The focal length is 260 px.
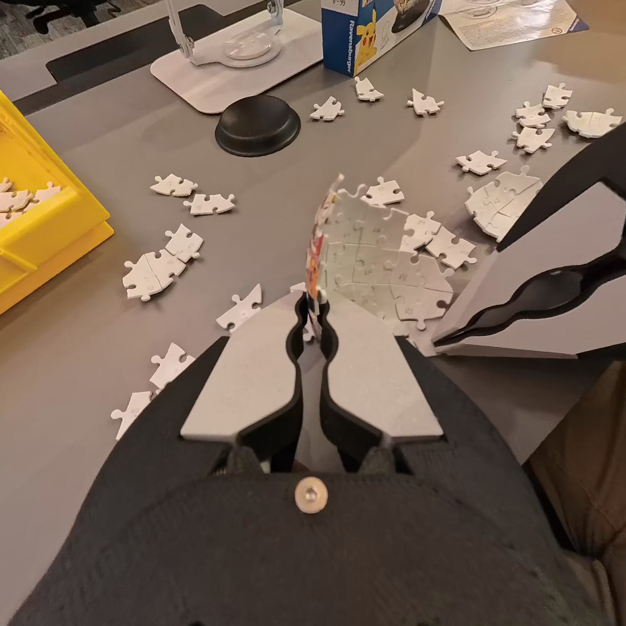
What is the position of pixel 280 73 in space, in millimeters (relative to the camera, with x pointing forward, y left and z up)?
(316, 39, 289)

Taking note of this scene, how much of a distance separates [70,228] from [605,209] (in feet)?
0.988

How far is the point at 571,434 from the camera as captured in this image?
0.693 feet

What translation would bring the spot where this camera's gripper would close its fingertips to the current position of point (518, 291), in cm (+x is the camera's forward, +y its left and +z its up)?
(-1.4, -10.1, 0.0)

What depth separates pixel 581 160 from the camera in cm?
10.6

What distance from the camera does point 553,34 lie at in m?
0.319

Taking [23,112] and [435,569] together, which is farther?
[23,112]

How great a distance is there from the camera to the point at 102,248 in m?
0.225

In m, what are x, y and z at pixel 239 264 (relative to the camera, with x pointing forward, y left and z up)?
(0.210, 0.059, 0.039)

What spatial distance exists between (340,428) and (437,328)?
12.0 cm

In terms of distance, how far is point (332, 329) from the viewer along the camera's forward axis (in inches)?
3.85

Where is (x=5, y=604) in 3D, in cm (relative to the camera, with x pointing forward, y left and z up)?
(13.3, 15.5, -14.7)

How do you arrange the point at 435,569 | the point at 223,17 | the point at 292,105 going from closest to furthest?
the point at 435,569
the point at 292,105
the point at 223,17

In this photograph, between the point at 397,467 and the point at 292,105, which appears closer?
the point at 397,467

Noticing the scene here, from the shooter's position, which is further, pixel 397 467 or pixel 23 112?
pixel 23 112

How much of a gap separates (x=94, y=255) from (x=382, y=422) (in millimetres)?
268

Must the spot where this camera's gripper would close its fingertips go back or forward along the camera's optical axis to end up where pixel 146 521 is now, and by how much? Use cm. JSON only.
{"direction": "back", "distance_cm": 9.7}

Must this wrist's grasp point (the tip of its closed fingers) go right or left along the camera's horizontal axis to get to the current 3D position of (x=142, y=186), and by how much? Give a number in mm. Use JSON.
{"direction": "left", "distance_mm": 165}

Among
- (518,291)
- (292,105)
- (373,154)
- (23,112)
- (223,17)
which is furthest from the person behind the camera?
(223,17)

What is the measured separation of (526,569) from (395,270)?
154 mm

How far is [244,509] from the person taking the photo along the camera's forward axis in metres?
0.047

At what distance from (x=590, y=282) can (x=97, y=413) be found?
0.280 meters

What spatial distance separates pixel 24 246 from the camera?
0.175 meters

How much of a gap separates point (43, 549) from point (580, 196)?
31.0 centimetres

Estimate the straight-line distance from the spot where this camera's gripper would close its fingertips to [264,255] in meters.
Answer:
0.088

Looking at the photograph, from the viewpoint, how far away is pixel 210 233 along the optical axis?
225 mm

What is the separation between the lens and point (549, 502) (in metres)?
0.243
